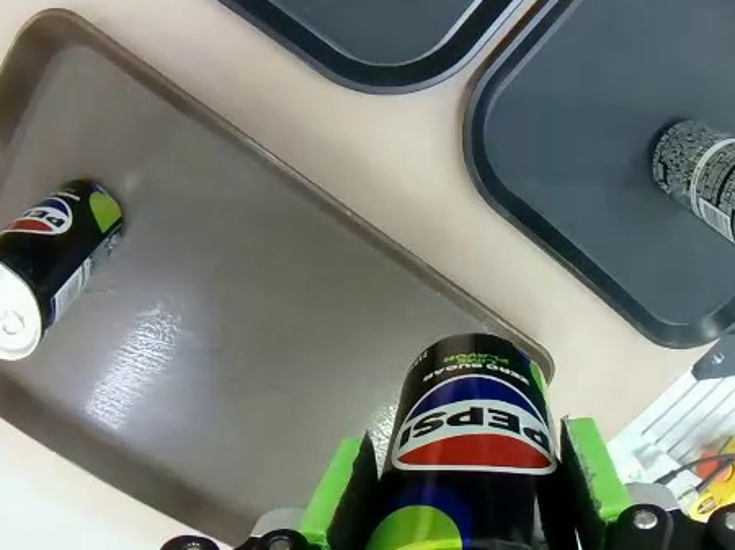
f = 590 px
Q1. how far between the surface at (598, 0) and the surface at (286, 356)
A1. That's roughly 292 mm.

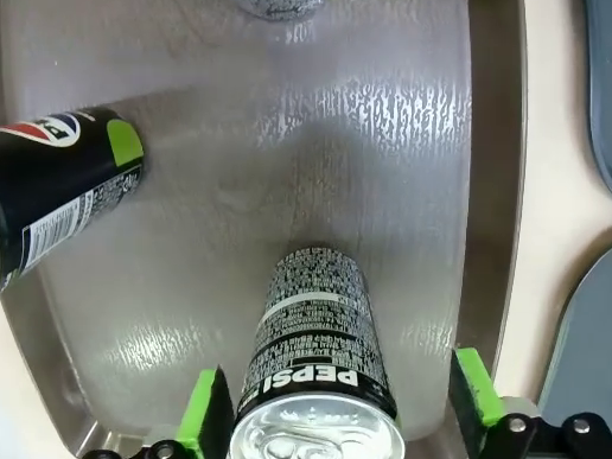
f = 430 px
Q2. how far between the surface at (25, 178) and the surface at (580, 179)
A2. That's roughly 256 mm.

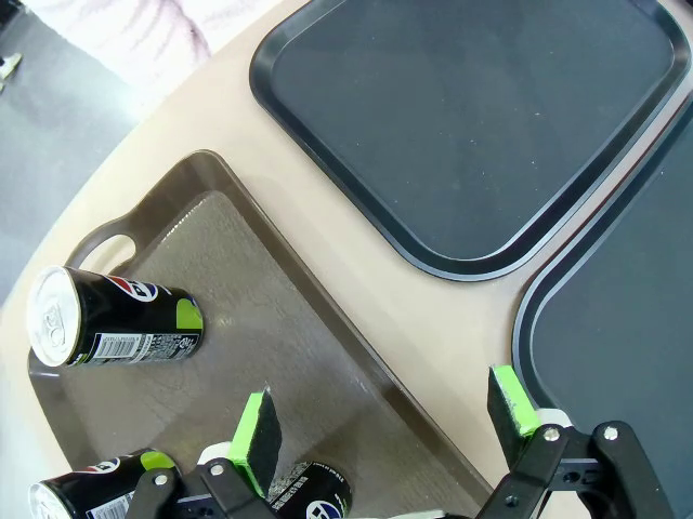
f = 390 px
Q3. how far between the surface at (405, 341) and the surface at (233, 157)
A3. That's roughly 183 mm.

